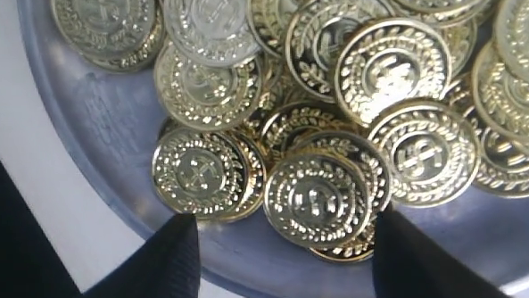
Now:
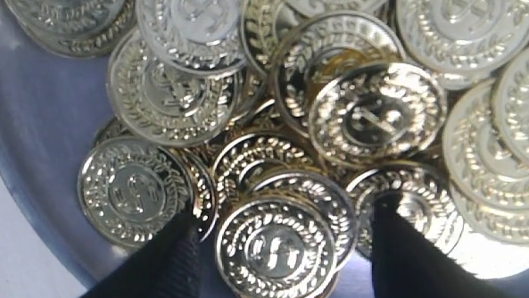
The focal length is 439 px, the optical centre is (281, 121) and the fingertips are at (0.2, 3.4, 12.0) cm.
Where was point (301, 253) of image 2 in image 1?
[337, 198]
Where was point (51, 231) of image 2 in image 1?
[135, 220]
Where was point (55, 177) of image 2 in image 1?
[130, 174]
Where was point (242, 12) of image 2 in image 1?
[248, 7]
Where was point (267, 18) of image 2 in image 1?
[270, 8]
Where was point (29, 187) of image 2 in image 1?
[112, 187]
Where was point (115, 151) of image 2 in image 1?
[176, 141]
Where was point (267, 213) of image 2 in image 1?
[298, 170]
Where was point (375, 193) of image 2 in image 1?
[395, 136]
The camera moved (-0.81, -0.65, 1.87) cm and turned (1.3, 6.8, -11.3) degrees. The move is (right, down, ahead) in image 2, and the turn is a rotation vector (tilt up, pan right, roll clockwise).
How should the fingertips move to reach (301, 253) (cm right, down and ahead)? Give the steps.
Match in image 1: (337, 198)
Lens distortion: small
Corrected for the turn = (337, 198) rotated by (-1.3, -6.8, 11.3) degrees = (268, 212)
Parallax in y = 212 - 253 = -41 px
Pixels from centre = 212 - 121 = 91 px
Depth = (focal length × move down - pixels from centre × move ahead) / parallax = (439 × (-0.65) - 91 × 1.87) / (-41) = (-285.35 - 170.17) / (-41) = -455.52 / (-41) = 11.1 cm
Right of the camera = (x - centre x) × depth / focal length = (301 - 281) × 11.1 / 439 = 0.5 cm
Down from the camera = (y - centre y) × depth / focal length = (253 - 121) × 11.1 / 439 = 3.3 cm
From the fingertips = (right, down, depth) - fingertips = (0.5, 3.3, 11.1) - (0.2, 3.4, 12.0) = (0.3, -0.1, -0.9) cm
Would the fingertips close on that exact spot? yes
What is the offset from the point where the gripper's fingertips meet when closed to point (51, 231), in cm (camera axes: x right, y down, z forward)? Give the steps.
Match in image 1: (135, 220)
Lens distortion: small
Corrected for the turn = (135, 220) rotated by (-1.3, -6.8, 11.3) degrees = (55, 198)
Parallax in y = 198 - 231 = -33 px
Pixels from centre = 198 - 121 = 77 px
Depth = (focal length × move down - pixels from centre × move ahead) / parallax = (439 × (-0.65) - 77 × 1.87) / (-33) = (-285.35 - 143.99) / (-33) = -429.34 / (-33) = 13.0 cm
Right of the camera = (x - centre x) × depth / focal length = (51 - 281) × 13.0 / 439 = -6.8 cm
Down from the camera = (y - centre y) × depth / focal length = (231 - 121) × 13.0 / 439 = 3.3 cm
From the fingertips = (right, down, depth) - fingertips = (-6.8, 3.3, 13.0) - (0.2, 3.4, 12.0) = (-7.0, -0.1, 1.0) cm
Would the fingertips close on that exact spot? no
